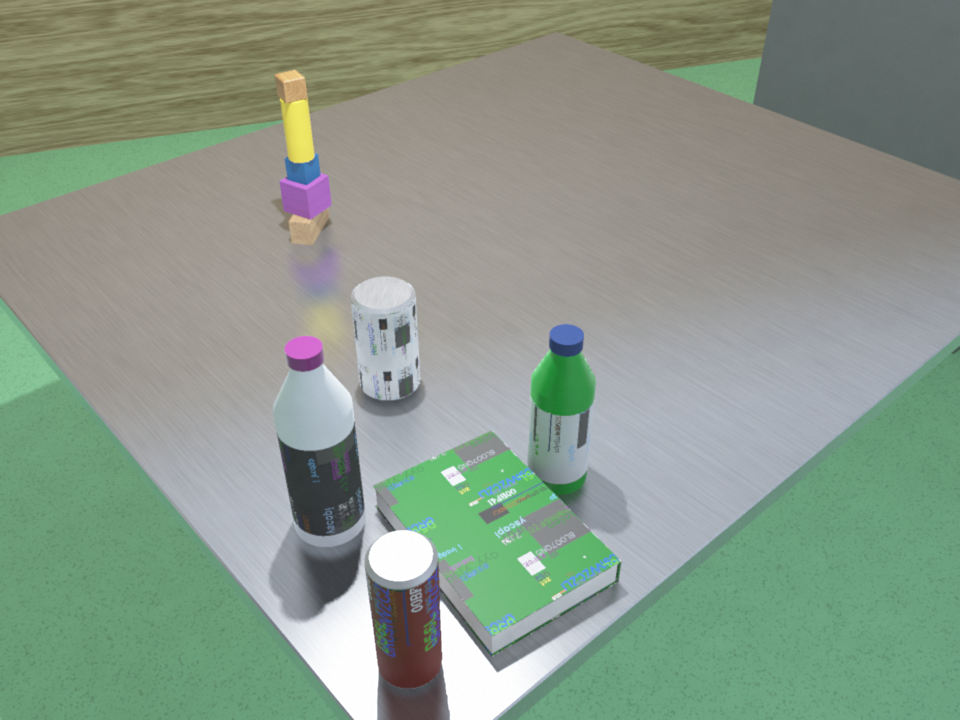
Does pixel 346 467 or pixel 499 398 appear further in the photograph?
pixel 499 398

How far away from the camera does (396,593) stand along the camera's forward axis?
646 mm

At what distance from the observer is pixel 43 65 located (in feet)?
8.74

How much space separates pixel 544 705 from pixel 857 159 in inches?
37.91

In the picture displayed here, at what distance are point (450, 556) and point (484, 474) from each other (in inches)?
4.00

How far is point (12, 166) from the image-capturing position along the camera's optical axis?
107.62 inches

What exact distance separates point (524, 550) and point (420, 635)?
0.15 metres

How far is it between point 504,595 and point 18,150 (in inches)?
102.54

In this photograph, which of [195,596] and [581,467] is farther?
[195,596]

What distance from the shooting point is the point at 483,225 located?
50.36 inches

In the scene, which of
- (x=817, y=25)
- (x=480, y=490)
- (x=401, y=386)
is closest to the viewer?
(x=480, y=490)

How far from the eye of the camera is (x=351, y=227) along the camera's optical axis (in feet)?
4.18

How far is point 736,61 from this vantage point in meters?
3.37

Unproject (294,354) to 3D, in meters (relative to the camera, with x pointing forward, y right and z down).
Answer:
(0.728, -0.146, -0.004)

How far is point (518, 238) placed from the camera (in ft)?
4.11

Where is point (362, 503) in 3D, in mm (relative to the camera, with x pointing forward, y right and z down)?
(843, -107, 131)

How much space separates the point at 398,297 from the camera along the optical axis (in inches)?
36.69
